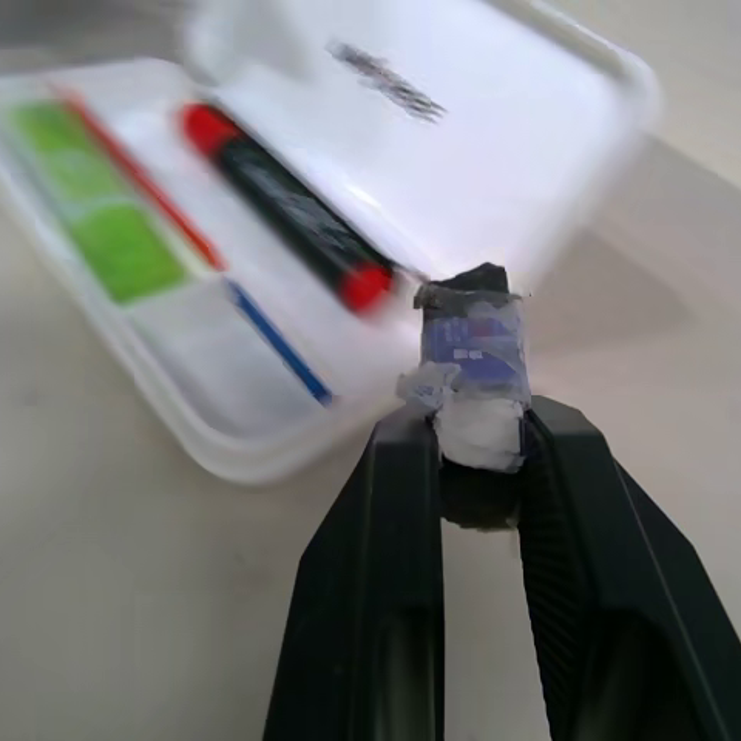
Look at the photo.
To reach the green marker near (102, 209), the lid would have to move horizontally in the image, toward the left.
To place the red marker near (349, 266) at the green marker near (102, 209), the robot would have to move it horizontally to the left in the image.
Sliding the lid over to the green marker near (102, 209) would move it in the image in this vertical direction: down.
The vertical direction in the picture that takes the lid to the red marker near (349, 266) is down.
